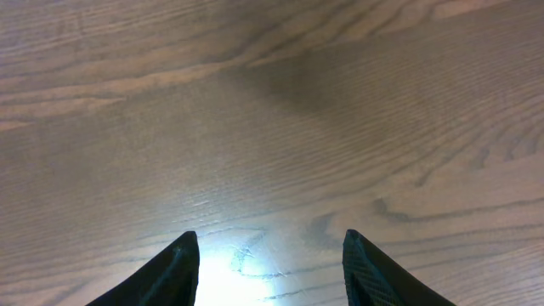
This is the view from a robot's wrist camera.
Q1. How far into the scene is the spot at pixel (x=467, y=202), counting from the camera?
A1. About 30.7 centimetres.

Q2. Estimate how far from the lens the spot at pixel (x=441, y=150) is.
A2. The camera is 30.9 centimetres from the spot at pixel (x=441, y=150).

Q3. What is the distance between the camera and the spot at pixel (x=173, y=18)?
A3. The spot at pixel (x=173, y=18) sits about 30.9 centimetres away.

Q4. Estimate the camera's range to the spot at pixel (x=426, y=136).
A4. I'd estimate 31.0 centimetres.

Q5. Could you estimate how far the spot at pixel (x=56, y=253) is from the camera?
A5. 28.9 centimetres, roughly.

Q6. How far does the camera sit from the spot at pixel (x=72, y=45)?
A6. Around 30.3 centimetres.

